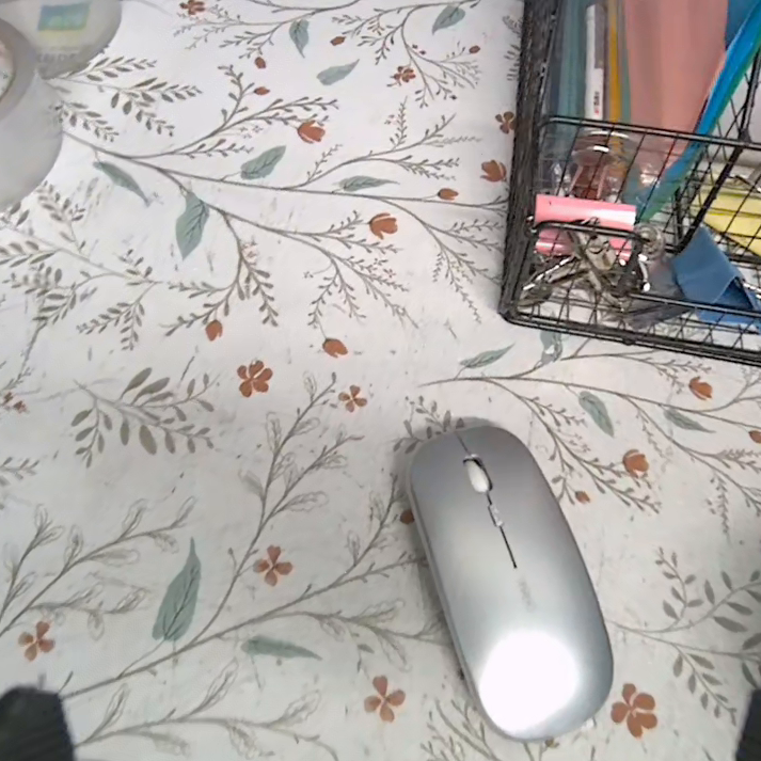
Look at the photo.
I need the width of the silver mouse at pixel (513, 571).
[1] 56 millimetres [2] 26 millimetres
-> 1
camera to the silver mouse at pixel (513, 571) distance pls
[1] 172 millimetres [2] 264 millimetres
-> 2
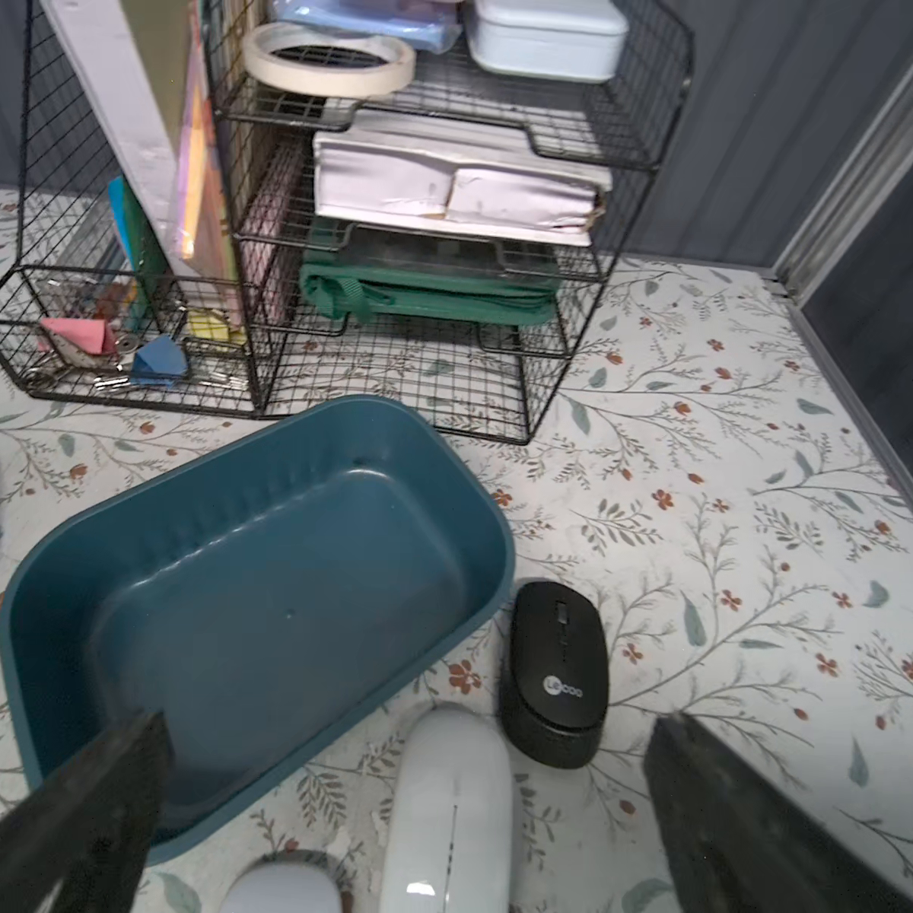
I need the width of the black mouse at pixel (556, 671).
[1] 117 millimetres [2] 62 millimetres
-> 2
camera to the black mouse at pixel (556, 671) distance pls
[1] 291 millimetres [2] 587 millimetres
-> 1
